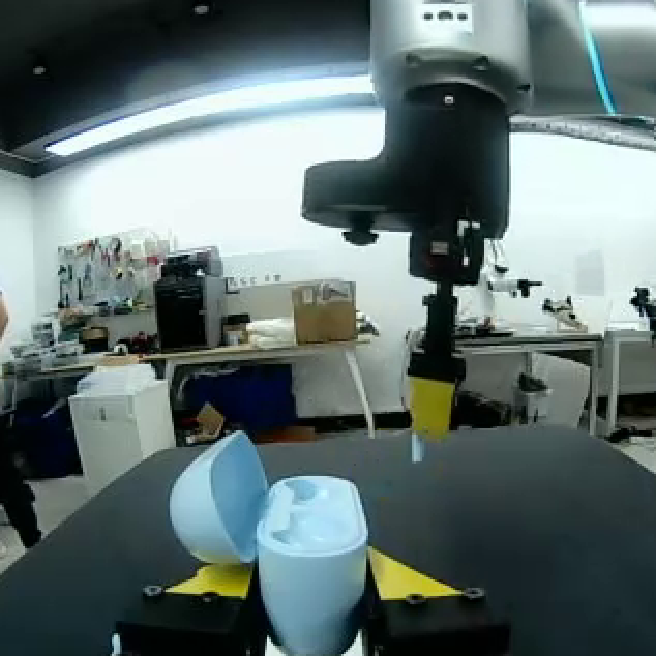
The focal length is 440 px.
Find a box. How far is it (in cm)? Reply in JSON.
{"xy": [323, 303], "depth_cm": 238.8}
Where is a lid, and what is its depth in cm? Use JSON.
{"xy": [218, 497], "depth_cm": 9.7}
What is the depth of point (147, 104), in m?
2.46
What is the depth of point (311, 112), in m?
2.79
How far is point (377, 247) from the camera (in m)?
2.90
